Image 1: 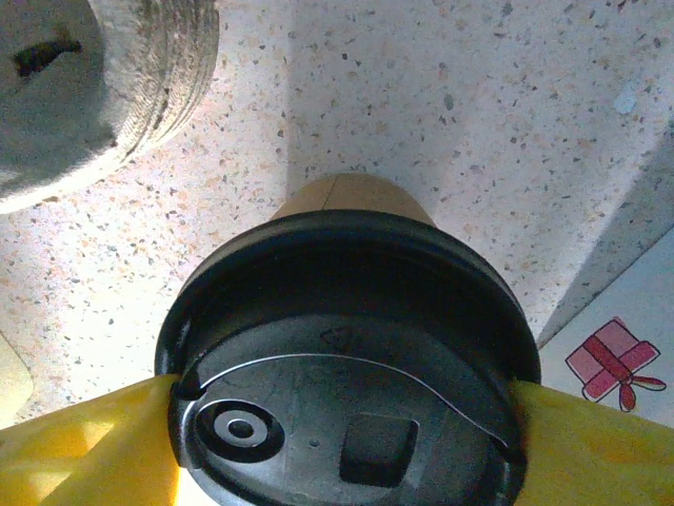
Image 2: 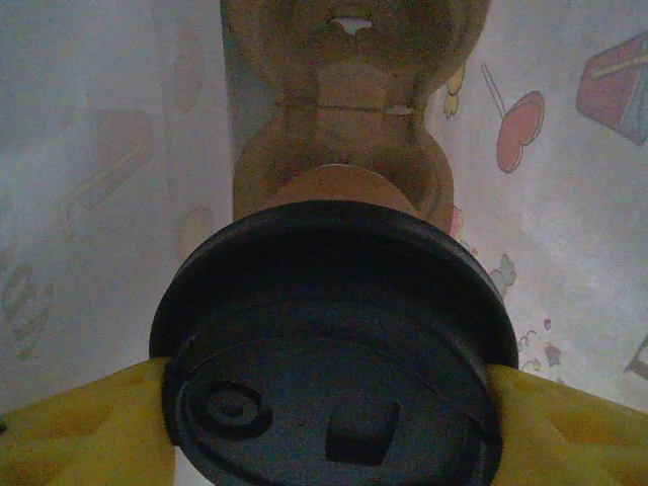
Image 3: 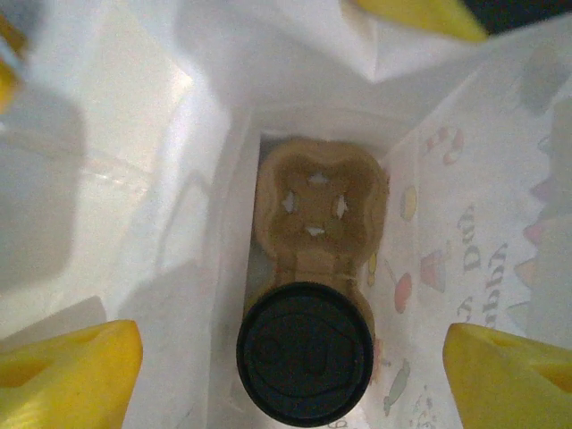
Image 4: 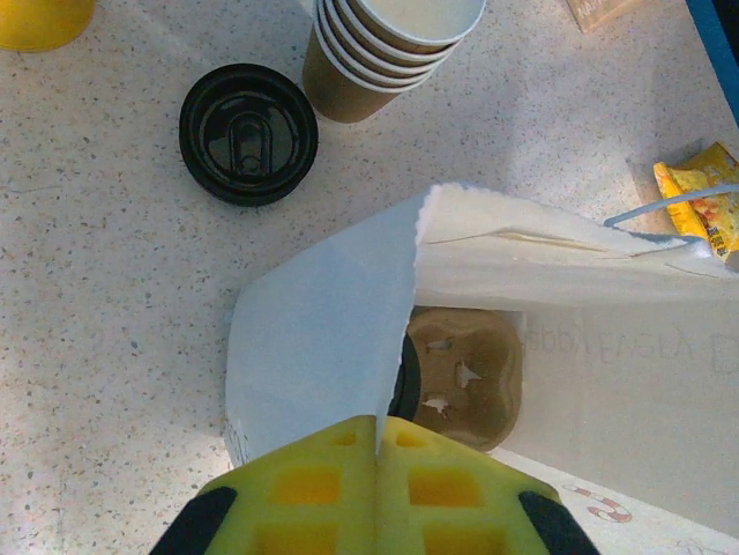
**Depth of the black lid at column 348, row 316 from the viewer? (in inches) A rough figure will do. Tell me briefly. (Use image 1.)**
Close to 3 inches.

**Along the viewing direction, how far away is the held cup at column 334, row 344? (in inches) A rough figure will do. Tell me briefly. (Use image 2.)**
Roughly 3 inches.

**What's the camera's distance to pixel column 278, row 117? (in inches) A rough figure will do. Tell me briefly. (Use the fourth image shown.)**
That's 13 inches.

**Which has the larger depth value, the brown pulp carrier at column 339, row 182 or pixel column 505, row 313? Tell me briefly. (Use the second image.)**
The brown pulp carrier at column 339, row 182 is further away.

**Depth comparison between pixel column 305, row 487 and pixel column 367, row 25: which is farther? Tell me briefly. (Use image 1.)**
Probably pixel column 367, row 25.

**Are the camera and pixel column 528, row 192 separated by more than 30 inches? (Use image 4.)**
nope

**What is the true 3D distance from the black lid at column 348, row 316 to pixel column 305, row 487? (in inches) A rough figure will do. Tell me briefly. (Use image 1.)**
My estimate is 2 inches.

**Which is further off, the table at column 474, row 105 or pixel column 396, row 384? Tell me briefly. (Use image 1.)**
That would be the table at column 474, row 105.

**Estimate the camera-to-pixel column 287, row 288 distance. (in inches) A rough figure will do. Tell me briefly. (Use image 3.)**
Looks like 9 inches.

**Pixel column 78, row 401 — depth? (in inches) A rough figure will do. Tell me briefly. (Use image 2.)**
Maybe 3 inches.

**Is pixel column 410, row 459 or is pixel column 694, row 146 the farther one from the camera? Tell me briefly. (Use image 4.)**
Pixel column 694, row 146.

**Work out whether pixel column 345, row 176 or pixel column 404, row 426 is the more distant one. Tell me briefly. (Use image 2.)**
It's pixel column 345, row 176.

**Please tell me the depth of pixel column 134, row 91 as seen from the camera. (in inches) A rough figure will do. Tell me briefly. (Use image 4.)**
It's about 12 inches away.

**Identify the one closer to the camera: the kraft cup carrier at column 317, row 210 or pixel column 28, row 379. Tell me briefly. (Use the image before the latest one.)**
Pixel column 28, row 379, by the look of it.

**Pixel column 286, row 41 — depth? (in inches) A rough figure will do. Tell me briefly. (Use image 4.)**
I'd say 14 inches.

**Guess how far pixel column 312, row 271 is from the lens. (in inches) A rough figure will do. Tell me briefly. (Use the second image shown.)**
3 inches, roughly.

